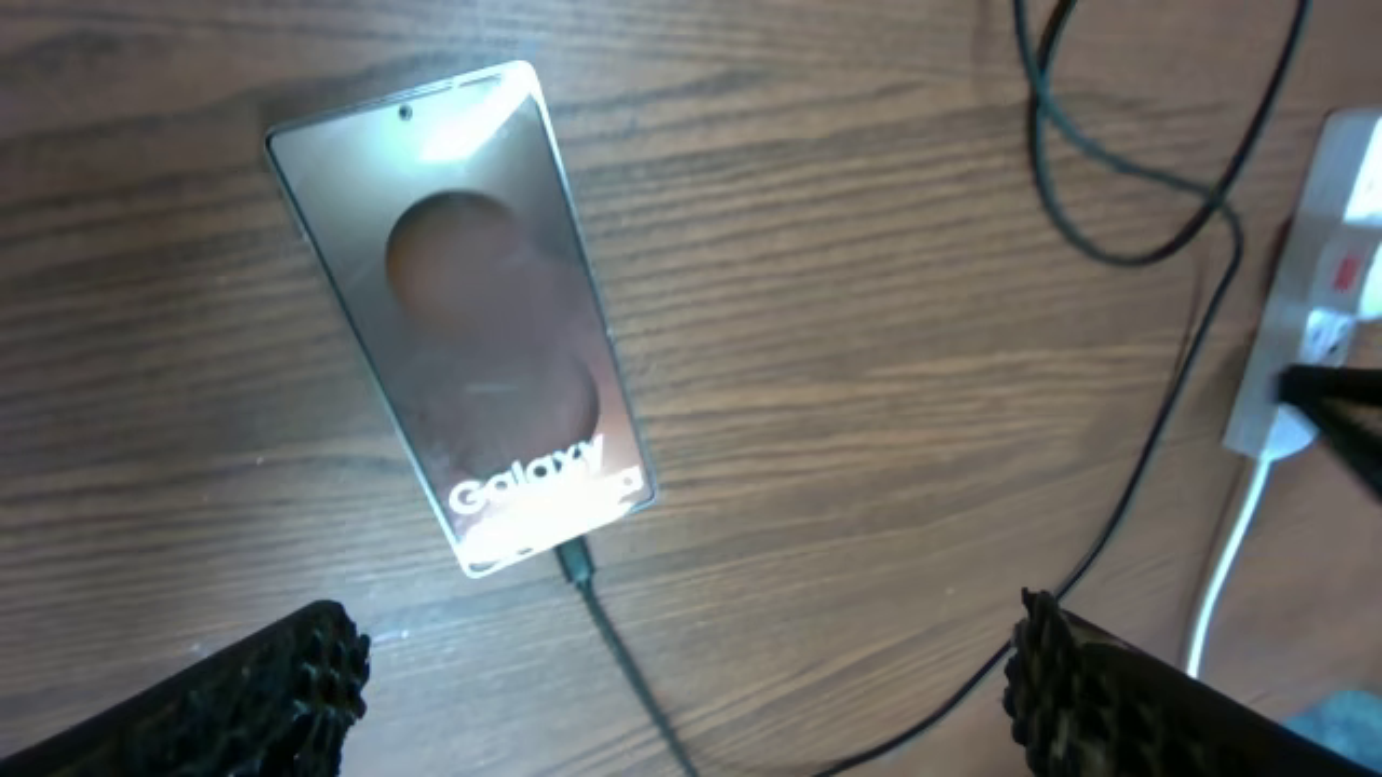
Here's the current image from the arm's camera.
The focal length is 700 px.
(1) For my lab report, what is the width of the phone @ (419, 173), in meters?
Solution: 0.08 meters
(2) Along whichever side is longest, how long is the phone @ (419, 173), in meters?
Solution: 0.16 meters
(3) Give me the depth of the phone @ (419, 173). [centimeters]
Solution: 21 centimeters
